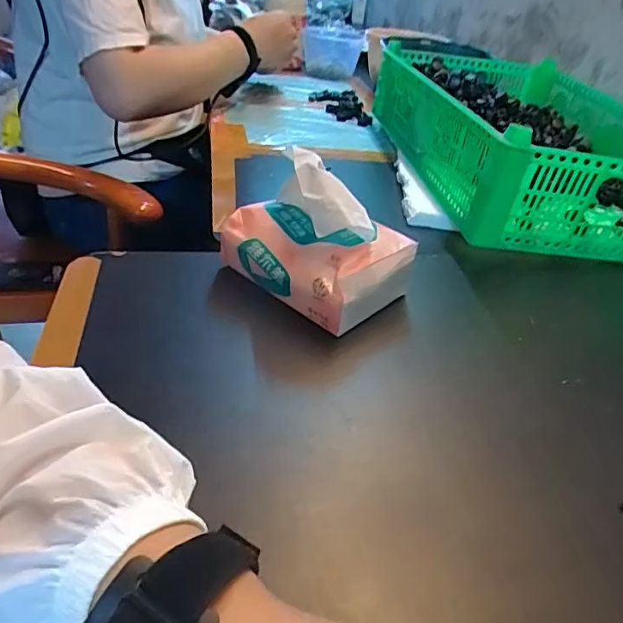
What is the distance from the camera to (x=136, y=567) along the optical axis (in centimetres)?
16.9

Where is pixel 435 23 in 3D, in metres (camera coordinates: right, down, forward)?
(0.335, -0.777, 1.424)

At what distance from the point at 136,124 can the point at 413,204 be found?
1.523 ft

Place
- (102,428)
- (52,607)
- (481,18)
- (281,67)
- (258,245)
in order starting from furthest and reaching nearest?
(481,18) > (281,67) > (258,245) > (102,428) > (52,607)

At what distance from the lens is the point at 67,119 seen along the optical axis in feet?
2.71

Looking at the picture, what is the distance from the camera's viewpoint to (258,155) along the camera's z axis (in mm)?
702

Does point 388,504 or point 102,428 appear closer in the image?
point 102,428

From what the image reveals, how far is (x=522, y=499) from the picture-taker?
301 millimetres

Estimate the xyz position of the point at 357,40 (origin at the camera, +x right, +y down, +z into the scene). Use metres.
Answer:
(0.103, -0.608, 1.184)

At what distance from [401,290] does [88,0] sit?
0.55 m

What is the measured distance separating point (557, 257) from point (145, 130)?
0.62 metres

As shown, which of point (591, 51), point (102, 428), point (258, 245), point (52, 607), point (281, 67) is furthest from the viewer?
point (281, 67)

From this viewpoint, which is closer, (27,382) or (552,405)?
(27,382)

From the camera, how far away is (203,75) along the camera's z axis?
74.2 cm

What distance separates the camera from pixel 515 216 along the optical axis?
504 mm

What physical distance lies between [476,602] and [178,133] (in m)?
0.85

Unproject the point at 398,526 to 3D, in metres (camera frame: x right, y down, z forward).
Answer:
(0.045, 0.110, 0.271)

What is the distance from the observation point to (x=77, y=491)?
0.20 metres

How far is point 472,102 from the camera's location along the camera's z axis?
708 mm

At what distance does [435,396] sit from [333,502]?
110 millimetres

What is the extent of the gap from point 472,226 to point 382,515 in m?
0.32

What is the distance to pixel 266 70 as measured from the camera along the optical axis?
938mm
